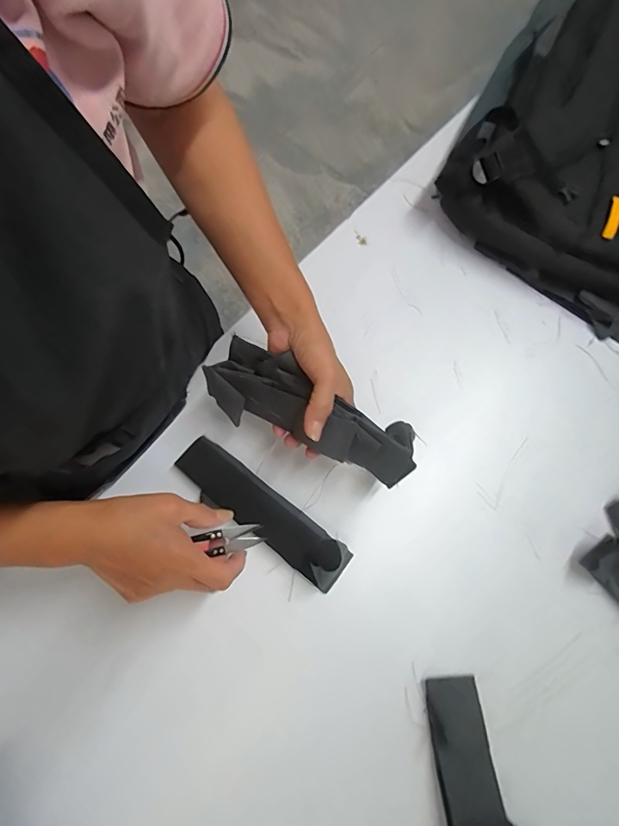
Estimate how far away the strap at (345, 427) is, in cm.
37.6
